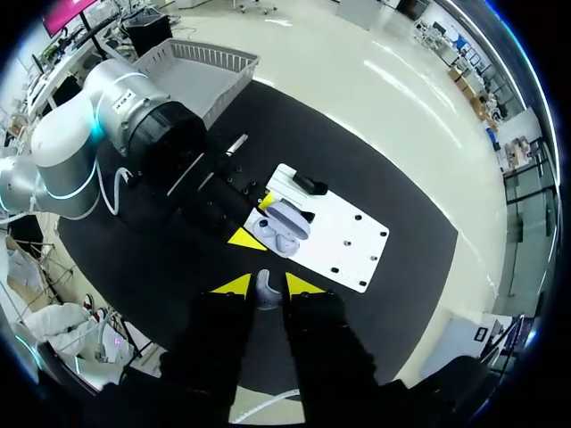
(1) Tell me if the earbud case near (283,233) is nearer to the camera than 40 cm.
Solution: Yep
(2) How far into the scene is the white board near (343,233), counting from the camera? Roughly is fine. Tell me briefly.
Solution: I'd estimate 36 cm.
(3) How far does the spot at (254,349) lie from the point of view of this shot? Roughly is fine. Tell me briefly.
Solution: Roughly 31 cm from the viewpoint.
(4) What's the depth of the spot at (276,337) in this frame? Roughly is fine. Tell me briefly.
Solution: Somewhere near 32 cm.
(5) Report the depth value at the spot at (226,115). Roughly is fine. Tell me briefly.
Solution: Depth: 38 cm.
